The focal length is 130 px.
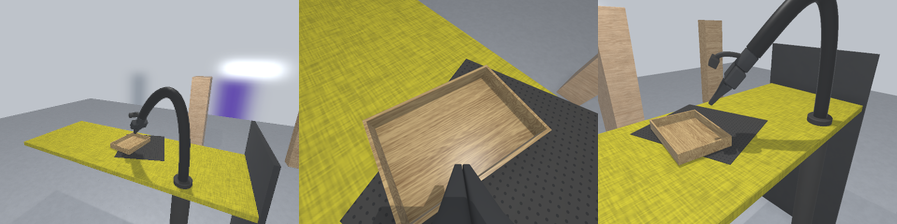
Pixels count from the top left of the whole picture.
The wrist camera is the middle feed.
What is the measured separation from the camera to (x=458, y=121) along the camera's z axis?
23.9cm

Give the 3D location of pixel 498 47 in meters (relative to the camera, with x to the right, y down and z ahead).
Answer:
(0.638, -0.827, 1.712)

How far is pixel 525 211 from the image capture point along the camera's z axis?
7.17 inches

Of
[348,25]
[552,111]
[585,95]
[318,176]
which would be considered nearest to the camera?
[318,176]

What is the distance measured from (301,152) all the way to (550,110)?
434 millimetres

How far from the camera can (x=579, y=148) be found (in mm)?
224

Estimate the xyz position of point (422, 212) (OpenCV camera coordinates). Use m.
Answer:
(-0.034, 0.133, 0.177)

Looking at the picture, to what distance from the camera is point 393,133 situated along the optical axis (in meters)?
0.227

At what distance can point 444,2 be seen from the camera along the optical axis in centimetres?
220.6

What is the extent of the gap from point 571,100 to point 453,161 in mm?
1643

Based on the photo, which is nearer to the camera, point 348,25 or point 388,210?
point 388,210

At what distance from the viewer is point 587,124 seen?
0.245 m

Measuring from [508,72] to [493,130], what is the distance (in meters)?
0.149

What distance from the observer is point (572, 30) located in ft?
6.266

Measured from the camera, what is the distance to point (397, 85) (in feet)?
0.917

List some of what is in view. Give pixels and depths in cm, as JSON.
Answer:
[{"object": "tray", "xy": [447, 138], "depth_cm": 22.4}]

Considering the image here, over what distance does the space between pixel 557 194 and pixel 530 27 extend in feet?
7.880

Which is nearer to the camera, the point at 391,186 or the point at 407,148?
the point at 391,186
